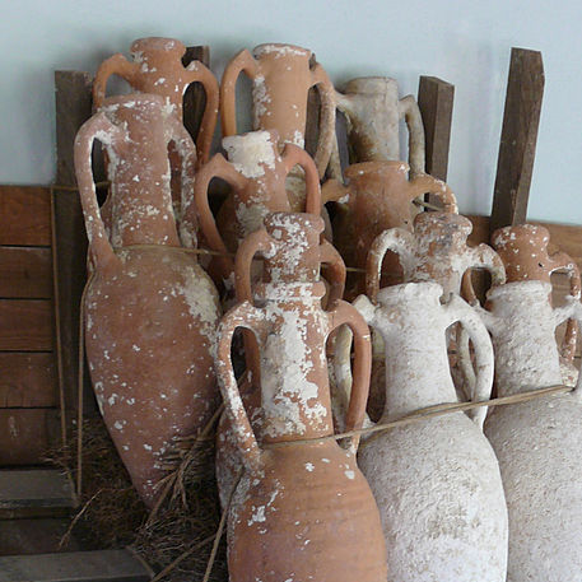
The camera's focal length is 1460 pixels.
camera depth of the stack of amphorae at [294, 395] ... 307.9 cm
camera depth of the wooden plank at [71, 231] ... 365.2 cm
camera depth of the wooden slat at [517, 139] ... 405.2 cm
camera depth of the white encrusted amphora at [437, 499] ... 314.7 cm
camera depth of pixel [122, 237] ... 336.4 cm
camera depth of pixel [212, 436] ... 339.6 cm
